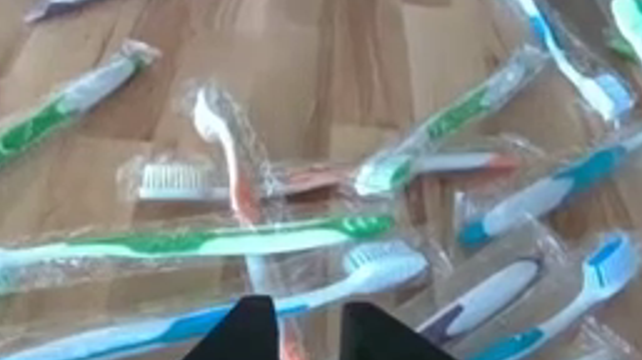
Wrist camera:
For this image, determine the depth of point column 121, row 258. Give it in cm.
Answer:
32.0 centimeters
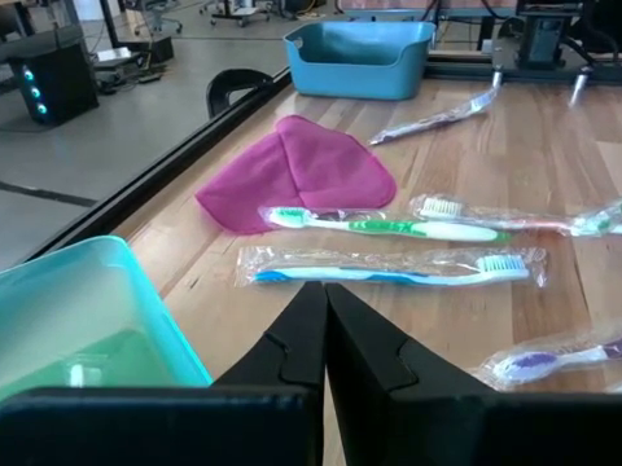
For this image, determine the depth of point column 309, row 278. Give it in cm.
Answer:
29.8 centimeters
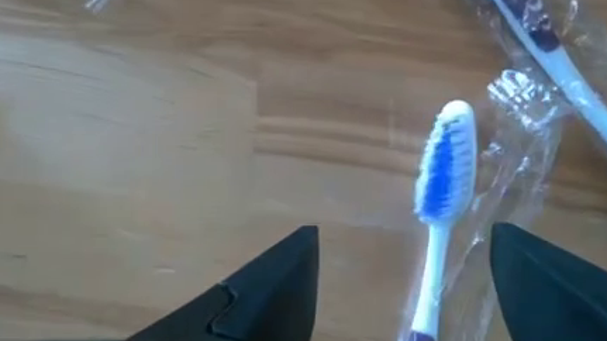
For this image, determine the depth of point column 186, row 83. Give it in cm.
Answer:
13.9 centimeters
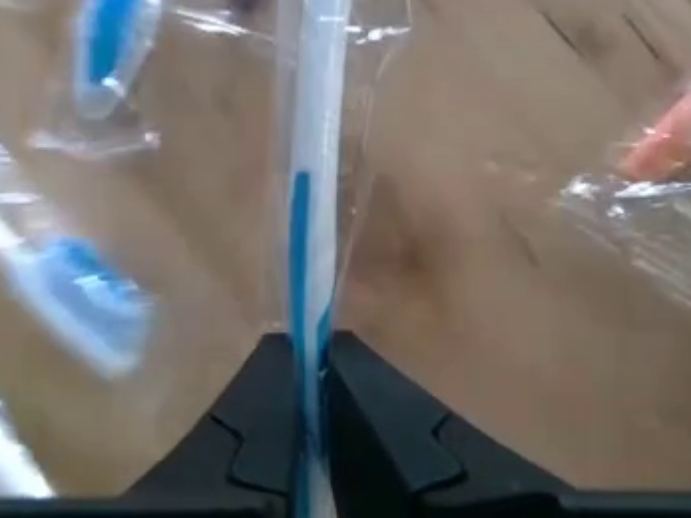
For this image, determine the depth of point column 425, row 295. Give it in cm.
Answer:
12.0 centimeters
